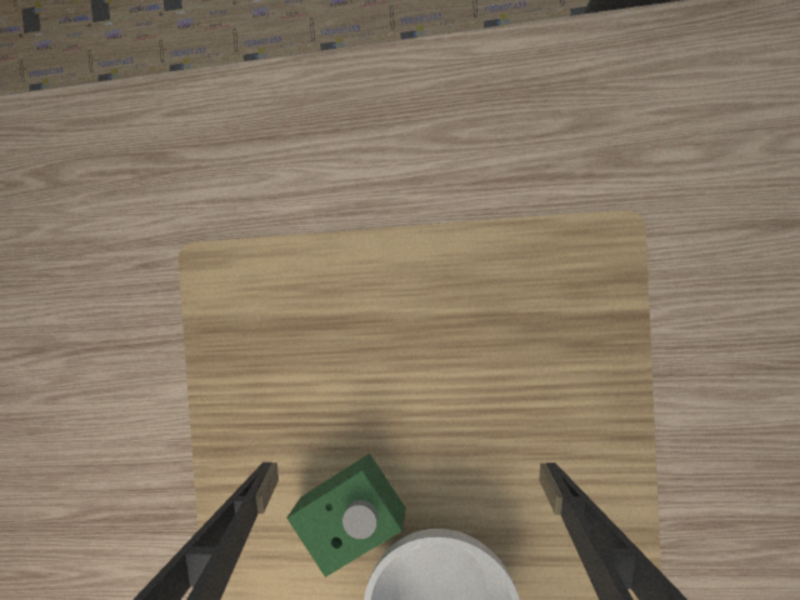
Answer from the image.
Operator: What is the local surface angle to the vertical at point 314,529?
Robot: 90°
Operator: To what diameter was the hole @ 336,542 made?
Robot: 0.8 centimetres
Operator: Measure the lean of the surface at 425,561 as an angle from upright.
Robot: 90°
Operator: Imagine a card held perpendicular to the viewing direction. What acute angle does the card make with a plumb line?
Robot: 84°
